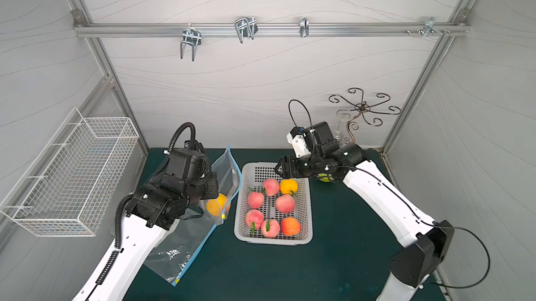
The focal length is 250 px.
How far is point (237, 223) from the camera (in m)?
0.872
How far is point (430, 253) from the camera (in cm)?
44.7
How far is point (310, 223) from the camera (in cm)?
86.9
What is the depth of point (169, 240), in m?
0.919
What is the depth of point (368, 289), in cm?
82.8
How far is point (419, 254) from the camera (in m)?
0.437
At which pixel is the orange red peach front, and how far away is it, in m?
(290, 226), 0.903 m
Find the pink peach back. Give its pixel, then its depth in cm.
(271, 186), 101.6 cm
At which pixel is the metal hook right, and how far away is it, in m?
(429, 26), 0.780 m
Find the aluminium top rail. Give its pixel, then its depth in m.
(407, 30), 0.801 m
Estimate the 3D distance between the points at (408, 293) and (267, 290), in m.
0.424
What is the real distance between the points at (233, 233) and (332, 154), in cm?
44.9
